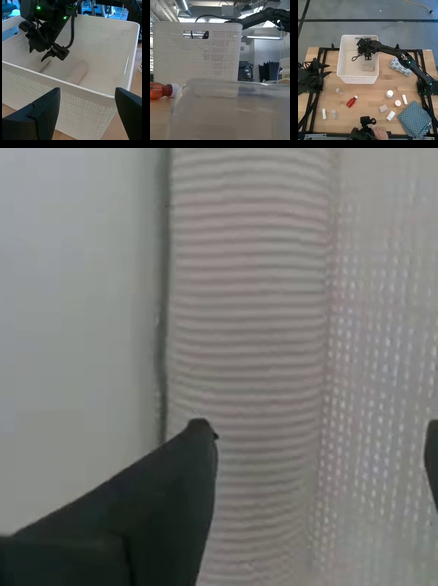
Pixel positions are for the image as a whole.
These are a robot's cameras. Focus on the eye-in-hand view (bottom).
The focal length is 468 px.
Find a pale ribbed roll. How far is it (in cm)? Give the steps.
Location: (249, 326)
Edges: (165, 366), (324, 370)
Size in pixels = sqrt((324 - 165)**2 + (370 - 366)**2) = 159 px
Physical size ~ 4.7 cm
Depth = focal length * physical size / size in pixels = 468 * 4.7 / 159 = 13.8 cm
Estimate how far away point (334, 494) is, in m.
0.15
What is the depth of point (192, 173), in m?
0.12
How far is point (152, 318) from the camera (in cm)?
14.7
